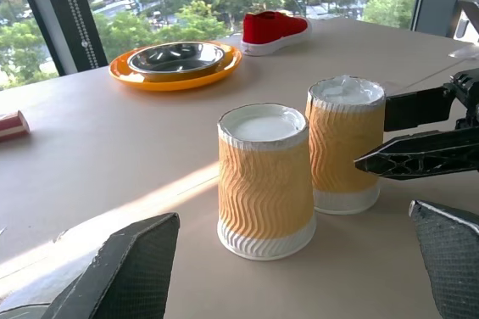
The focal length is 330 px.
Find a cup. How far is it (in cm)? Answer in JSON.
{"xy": [266, 216], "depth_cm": 22.1}
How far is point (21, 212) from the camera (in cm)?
29.2
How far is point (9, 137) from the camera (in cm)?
39.8
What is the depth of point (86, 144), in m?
0.391
